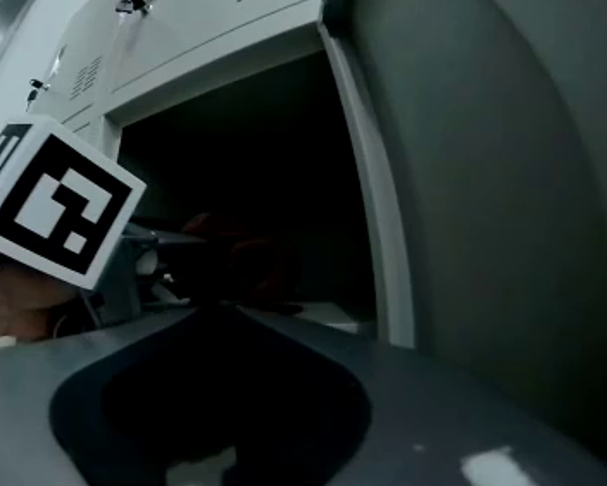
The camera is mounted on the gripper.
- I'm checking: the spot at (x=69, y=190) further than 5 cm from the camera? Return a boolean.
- True
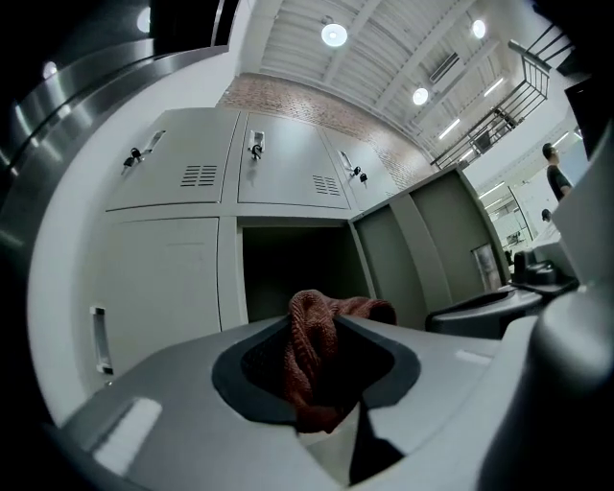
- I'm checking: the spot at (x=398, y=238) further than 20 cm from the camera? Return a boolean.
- True
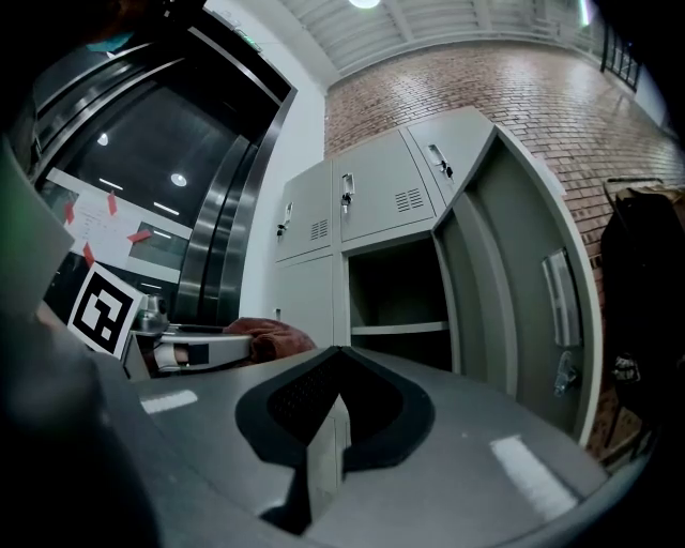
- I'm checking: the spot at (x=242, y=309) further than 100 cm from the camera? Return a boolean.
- False
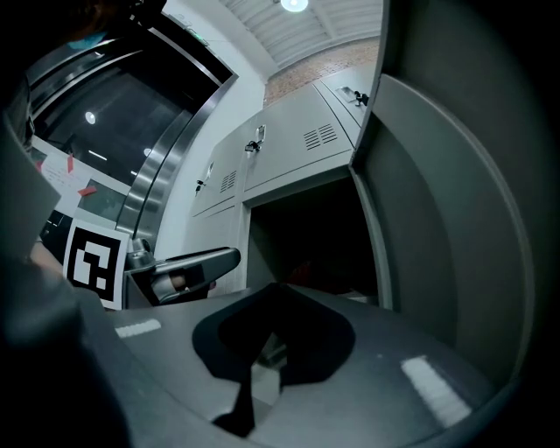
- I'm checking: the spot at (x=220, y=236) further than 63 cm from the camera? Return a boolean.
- False
